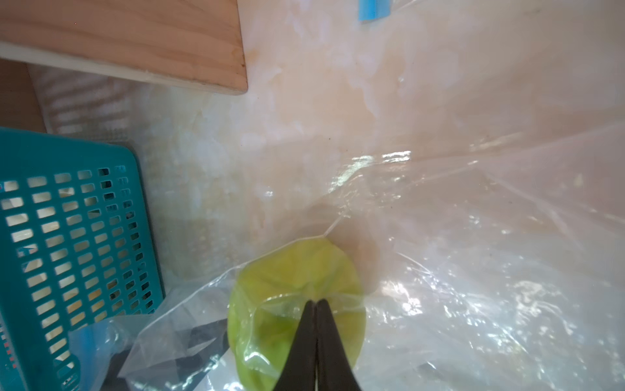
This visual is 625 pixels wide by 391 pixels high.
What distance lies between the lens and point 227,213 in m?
0.18

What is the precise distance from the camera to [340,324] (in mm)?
109

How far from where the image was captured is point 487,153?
102 millimetres

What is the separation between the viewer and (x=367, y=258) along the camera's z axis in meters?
0.14

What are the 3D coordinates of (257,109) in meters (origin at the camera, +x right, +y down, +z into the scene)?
(-0.039, -0.052, 0.152)

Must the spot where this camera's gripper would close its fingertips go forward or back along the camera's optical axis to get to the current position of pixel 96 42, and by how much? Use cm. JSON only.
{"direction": "back", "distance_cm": 1.8}

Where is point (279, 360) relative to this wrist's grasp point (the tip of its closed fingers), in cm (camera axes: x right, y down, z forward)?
(-1.6, 2.1, 0.3)

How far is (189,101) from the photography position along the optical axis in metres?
0.18

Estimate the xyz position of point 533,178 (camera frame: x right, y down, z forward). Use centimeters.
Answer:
(9.7, -0.4, 9.6)

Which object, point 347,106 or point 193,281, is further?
point 193,281

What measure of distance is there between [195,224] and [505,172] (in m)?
0.23

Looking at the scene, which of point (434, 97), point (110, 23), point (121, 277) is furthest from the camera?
point (121, 277)

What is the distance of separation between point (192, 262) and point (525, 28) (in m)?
0.28

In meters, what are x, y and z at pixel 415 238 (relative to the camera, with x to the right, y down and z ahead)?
(0.057, 0.026, 0.123)

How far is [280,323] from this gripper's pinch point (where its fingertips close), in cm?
2.0

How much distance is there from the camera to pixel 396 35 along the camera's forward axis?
0.11 m

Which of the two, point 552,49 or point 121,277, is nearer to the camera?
point 552,49

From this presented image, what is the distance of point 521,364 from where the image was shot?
0.367ft

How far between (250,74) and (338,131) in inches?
2.85

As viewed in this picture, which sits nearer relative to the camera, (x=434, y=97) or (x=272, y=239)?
(x=434, y=97)

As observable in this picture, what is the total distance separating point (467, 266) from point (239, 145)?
0.529 ft

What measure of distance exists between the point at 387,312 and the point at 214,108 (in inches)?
7.20

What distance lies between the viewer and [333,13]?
119 millimetres

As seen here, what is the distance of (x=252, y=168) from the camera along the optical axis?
0.16m

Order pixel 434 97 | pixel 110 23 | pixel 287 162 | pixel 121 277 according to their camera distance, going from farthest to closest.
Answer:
pixel 121 277, pixel 287 162, pixel 434 97, pixel 110 23

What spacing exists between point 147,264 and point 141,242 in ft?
0.08

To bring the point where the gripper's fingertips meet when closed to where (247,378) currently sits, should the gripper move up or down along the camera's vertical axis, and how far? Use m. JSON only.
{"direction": "down", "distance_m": 0.031}
